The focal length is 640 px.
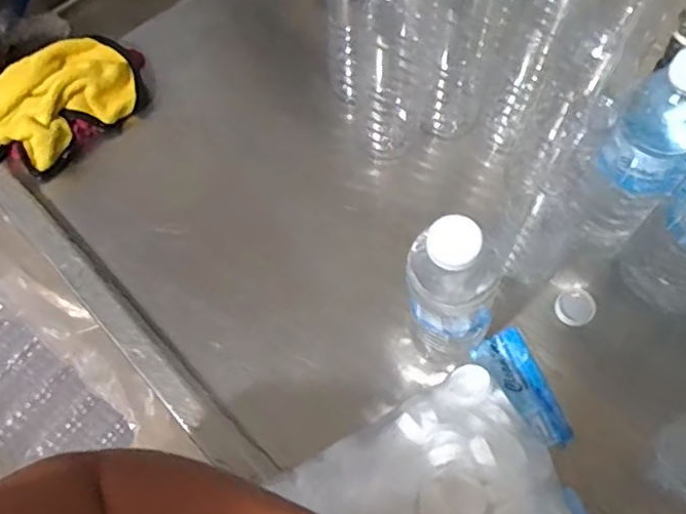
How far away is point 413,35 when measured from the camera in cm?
56.4

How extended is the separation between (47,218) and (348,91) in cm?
32.3

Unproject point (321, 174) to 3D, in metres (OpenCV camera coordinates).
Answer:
(-0.022, -0.084, 0.661)

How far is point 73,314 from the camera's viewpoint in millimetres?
752

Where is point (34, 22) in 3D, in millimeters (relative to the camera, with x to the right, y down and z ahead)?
(-524, -399, 1077)

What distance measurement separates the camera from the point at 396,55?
1.877ft

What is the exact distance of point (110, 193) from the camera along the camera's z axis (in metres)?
0.617

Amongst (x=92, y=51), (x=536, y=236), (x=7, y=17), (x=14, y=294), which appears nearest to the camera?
(x=536, y=236)

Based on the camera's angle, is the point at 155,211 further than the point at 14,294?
No

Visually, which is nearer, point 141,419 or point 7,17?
point 141,419

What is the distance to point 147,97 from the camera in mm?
676

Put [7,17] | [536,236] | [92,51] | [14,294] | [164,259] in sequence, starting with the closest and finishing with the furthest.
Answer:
[536,236] → [164,259] → [92,51] → [14,294] → [7,17]

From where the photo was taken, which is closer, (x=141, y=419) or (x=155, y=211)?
(x=155, y=211)

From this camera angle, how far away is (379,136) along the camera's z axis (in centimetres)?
62.4

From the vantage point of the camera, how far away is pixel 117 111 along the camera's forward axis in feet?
2.110

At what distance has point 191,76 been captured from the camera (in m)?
0.704

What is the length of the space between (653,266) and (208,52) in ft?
1.634

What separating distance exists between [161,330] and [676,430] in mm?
411

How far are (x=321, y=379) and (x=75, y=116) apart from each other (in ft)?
1.165

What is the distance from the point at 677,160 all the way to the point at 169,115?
1.580 feet

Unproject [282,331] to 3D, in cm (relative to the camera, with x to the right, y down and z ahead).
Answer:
(-5.4, 6.6, 56.8)

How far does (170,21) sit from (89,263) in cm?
30.1

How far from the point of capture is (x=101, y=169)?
635 mm
